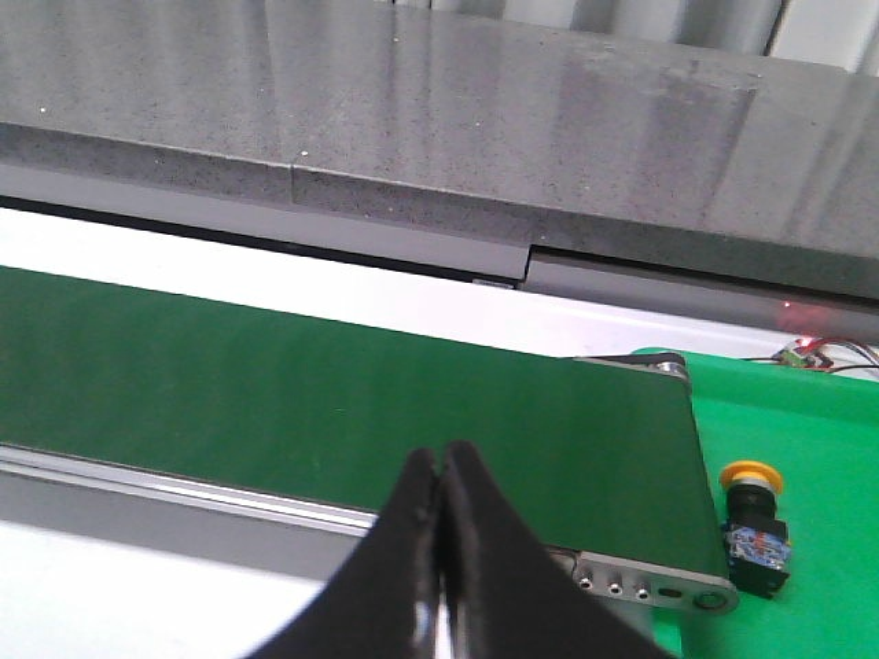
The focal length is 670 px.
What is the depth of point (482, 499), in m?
0.09
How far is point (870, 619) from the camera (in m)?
0.40
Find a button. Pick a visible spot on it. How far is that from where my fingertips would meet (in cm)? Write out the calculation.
Where the fingertips would meet: pixel (452, 499), depth: about 11.7 cm
Button: pixel (753, 515), depth: about 41.4 cm
Forward = object depth - fingertip depth = 41.4 - 11.7 = 29.7 cm
Right of the fingertips: about 19.0 cm
Down from the fingertips: about 9.1 cm
Total distance = sqrt(forward^2 + right^2 + down^2) = sqrt(29.7^2 + 19.0^2 + 9.1^2) = 36.4 cm
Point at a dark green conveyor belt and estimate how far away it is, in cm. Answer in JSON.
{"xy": [342, 398], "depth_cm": 40.9}
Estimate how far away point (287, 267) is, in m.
0.64
